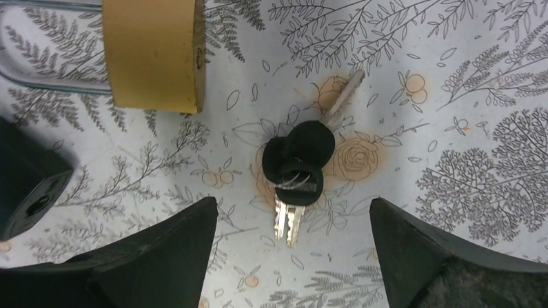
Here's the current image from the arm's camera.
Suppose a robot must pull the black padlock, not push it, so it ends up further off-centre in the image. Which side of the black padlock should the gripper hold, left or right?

Left.

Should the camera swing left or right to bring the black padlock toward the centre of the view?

Left.

